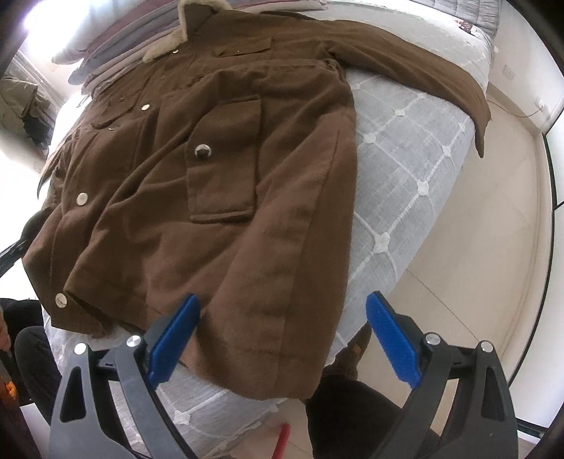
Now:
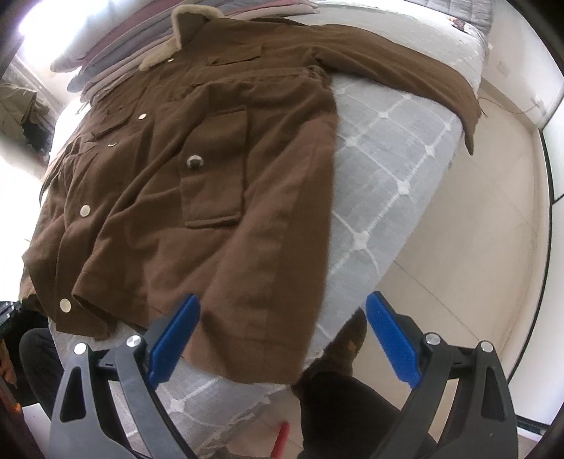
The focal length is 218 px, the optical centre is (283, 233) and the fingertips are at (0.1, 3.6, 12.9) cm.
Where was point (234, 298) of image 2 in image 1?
[247, 303]
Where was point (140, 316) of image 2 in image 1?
[138, 316]
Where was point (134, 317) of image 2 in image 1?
[131, 318]
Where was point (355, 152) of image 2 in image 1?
[374, 149]
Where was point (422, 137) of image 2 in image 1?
[439, 137]
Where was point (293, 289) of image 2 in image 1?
[314, 295]
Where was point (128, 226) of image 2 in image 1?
[127, 217]
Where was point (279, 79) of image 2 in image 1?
[294, 70]
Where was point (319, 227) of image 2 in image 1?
[341, 228]
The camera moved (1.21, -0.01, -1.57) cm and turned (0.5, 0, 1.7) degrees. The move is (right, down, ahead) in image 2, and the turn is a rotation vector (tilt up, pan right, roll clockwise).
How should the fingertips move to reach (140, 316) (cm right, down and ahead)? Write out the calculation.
In image 1: (138, 316)
Lens distortion: too large to triangulate
Estimated depth ≈ 15.2 cm
Right of the camera ≈ -12.6 cm
Down from the camera ≈ 7.3 cm
From the fingertips = (right, down, depth) - fingertips = (-12.6, 7.3, 15.2) - (0.1, 3.6, 12.9) = (-12.7, 3.7, 2.3) cm
Would closing now pinch that exact spot? no
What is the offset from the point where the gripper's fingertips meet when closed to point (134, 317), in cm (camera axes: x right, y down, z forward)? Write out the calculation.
In image 1: (131, 318)
Lens distortion: too large to triangulate
Estimated depth ≈ 15.0 cm
Right of the camera ≈ -13.4 cm
Down from the camera ≈ 7.6 cm
From the fingertips = (right, down, depth) - fingertips = (-13.4, 7.6, 15.0) - (0.1, 3.6, 12.9) = (-13.5, 4.0, 2.1) cm
Would closing now pinch that exact spot? no
